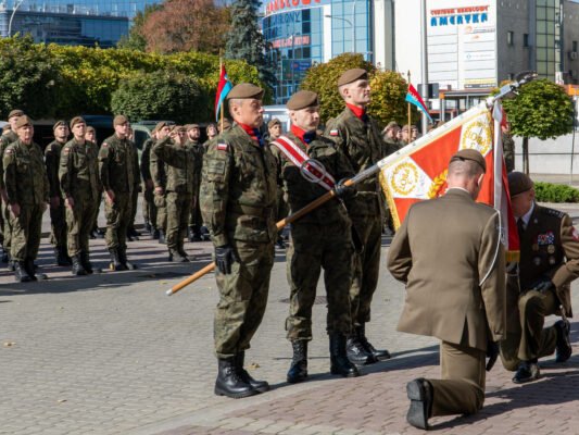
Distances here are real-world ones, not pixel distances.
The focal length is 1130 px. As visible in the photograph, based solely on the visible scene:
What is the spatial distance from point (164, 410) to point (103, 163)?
28.2ft

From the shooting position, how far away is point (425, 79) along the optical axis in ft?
94.3

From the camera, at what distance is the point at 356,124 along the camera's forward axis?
840 cm

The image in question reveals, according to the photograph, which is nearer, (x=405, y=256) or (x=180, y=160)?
(x=405, y=256)

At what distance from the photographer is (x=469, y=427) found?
6210mm

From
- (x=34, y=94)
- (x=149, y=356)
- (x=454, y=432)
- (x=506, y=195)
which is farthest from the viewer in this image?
(x=34, y=94)

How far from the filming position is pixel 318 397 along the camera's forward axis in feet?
23.2

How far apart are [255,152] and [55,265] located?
883 centimetres

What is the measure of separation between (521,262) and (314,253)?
1.42 metres

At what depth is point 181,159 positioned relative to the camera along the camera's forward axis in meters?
16.5

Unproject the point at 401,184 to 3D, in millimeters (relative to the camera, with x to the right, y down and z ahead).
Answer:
(804, -238, 8086)

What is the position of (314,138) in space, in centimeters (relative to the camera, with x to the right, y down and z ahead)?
(18, -56, 801)

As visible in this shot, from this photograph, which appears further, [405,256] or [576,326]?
[576,326]

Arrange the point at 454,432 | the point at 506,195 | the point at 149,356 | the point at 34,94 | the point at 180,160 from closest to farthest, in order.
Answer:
the point at 454,432, the point at 506,195, the point at 149,356, the point at 180,160, the point at 34,94

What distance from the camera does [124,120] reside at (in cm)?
1569

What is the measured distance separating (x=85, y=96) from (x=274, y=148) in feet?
127

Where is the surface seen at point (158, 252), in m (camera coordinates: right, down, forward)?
(-2.02, 0.54, 17.43)

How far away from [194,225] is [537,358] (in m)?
12.5

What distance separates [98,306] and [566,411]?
20.7 ft

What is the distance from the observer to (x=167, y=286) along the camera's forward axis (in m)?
13.2

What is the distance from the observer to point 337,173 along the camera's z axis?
8.16 meters

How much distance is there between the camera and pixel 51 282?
1383 centimetres

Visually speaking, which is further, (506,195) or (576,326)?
(576,326)
